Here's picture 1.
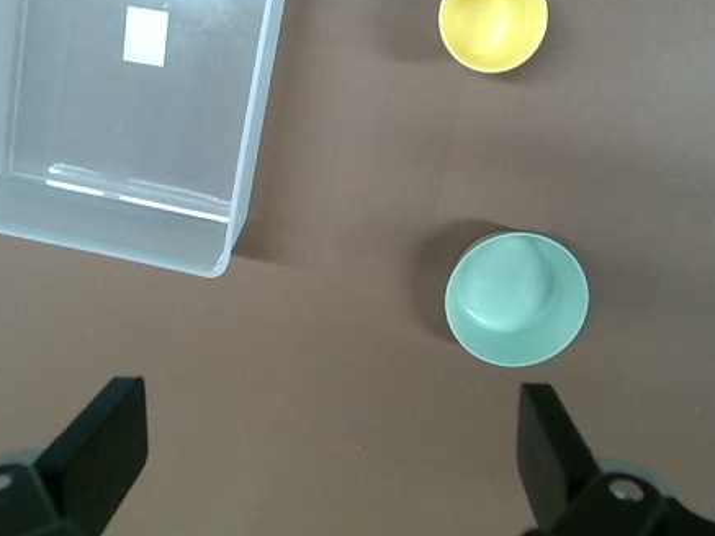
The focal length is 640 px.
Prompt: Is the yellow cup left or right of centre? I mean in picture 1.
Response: right

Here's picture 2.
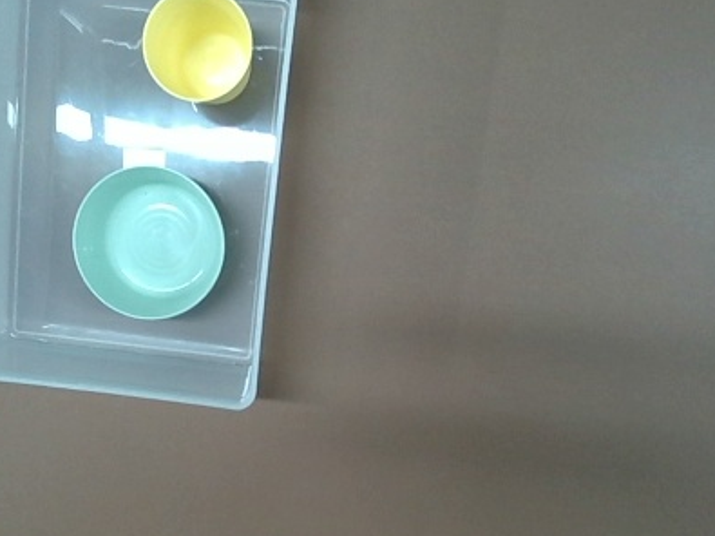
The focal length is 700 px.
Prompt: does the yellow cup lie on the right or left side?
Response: left

